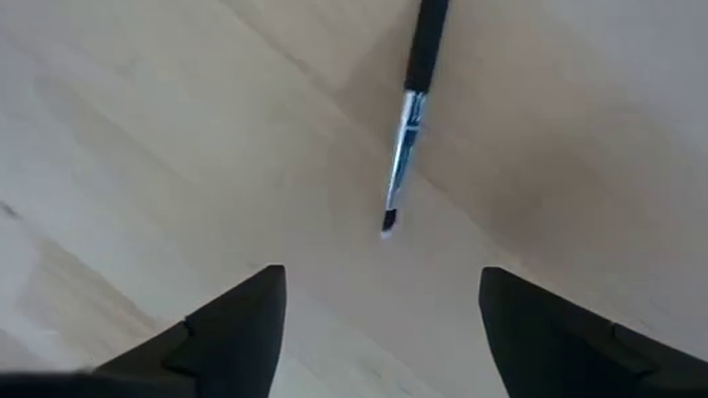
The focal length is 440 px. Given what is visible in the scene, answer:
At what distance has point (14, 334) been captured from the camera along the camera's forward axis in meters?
0.157

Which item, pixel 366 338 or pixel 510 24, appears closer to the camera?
pixel 510 24

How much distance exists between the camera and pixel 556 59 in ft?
0.344

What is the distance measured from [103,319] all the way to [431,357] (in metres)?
0.112

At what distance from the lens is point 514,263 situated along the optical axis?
0.398 feet

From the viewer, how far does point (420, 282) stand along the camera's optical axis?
0.416 ft

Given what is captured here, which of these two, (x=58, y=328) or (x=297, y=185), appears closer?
(x=297, y=185)

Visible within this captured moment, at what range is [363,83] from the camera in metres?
0.113

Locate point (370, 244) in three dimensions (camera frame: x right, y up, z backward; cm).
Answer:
(0.5, -1.3, -12.6)

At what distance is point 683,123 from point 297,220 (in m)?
0.101

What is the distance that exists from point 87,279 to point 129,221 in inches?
1.15

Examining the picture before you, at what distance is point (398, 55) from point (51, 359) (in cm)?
16.4

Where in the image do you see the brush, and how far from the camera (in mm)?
[408, 114], 113 mm

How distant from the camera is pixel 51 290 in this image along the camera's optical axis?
148mm

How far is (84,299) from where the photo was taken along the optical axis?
14.7 cm

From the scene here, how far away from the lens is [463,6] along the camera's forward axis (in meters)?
0.104

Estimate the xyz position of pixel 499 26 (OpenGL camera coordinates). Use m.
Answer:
(0.035, 0.041, -0.105)

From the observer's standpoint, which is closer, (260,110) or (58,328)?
(260,110)
